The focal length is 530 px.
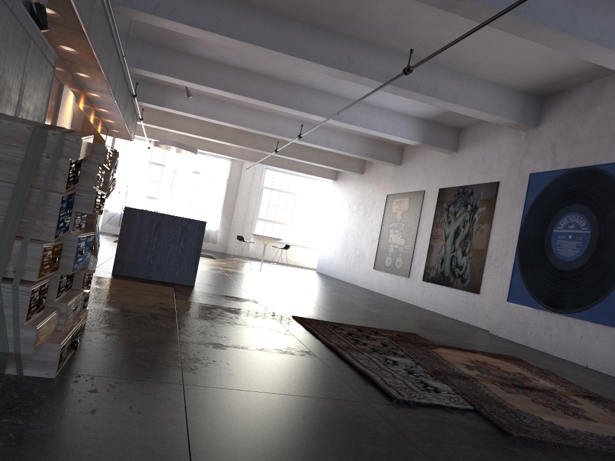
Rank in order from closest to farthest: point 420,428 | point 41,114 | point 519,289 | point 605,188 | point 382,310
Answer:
point 420,428
point 41,114
point 605,188
point 519,289
point 382,310

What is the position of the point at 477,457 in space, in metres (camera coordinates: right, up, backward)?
(0.73, -1.06, -2.62)

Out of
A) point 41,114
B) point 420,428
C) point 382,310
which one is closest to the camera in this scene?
point 420,428

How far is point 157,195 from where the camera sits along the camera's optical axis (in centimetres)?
2070

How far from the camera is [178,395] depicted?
8.93ft

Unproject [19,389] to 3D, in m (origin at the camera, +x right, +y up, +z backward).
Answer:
(-1.40, -0.67, -2.40)

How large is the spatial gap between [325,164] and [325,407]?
1412 cm

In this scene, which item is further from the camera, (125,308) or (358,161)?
(358,161)

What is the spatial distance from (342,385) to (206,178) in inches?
730

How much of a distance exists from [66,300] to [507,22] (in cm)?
478

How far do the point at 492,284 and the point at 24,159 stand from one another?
8.23m

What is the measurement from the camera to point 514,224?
8.80 m

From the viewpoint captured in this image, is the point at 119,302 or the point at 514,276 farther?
the point at 514,276

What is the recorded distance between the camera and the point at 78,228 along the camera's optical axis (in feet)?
10.6

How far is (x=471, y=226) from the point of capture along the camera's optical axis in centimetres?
1045

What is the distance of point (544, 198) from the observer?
8.19 metres

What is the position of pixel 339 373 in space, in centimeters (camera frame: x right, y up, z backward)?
(7, -96, -391)

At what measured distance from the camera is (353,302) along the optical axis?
999cm

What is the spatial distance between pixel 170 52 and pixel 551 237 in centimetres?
732

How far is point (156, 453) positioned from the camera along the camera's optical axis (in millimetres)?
2006

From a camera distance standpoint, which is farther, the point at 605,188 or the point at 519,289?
the point at 519,289

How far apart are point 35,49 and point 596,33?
525 cm

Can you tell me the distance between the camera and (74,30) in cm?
577
